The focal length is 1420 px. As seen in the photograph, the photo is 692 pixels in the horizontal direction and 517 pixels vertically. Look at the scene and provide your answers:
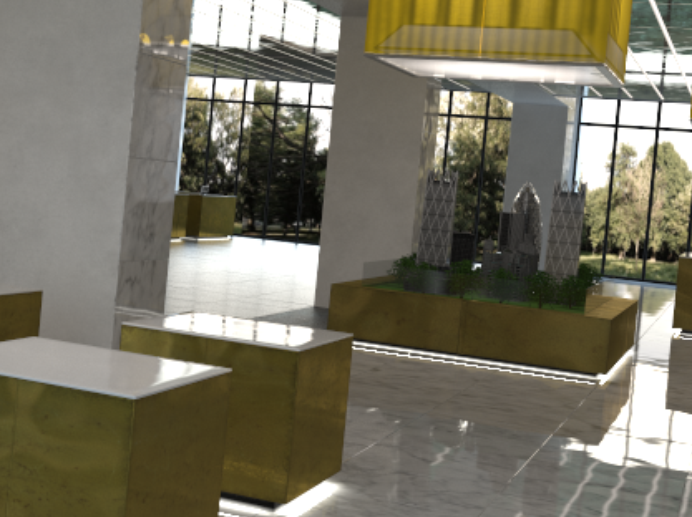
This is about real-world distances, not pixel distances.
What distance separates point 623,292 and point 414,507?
33.5 meters

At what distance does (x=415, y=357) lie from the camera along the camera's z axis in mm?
20939

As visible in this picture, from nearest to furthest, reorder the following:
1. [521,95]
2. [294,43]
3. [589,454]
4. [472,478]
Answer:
[472,478], [589,454], [294,43], [521,95]

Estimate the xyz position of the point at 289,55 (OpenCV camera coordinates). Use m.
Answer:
(-1.58, -5.91, 42.63)

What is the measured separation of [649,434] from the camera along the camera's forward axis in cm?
1640

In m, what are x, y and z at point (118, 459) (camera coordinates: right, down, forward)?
(-1.10, 1.00, 7.08)

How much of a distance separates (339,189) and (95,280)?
1386 cm

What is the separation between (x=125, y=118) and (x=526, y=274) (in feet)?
35.9

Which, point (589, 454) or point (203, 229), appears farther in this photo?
point (203, 229)

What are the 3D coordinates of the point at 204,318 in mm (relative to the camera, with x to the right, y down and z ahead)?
(-1068, 476, 11197)

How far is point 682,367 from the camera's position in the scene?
24.2m

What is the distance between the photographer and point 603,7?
20.3 metres

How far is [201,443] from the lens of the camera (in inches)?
320

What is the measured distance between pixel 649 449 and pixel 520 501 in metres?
3.83

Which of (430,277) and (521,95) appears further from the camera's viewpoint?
(521,95)

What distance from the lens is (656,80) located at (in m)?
43.0

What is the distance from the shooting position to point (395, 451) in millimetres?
13248

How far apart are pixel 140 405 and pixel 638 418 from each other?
11249mm

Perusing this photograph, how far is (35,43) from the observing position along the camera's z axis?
13.7m

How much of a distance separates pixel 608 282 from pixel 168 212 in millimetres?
11335

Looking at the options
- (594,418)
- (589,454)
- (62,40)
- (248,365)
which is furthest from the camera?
(594,418)

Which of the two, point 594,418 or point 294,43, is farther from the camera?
point 294,43

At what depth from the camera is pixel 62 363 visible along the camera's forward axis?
781 cm
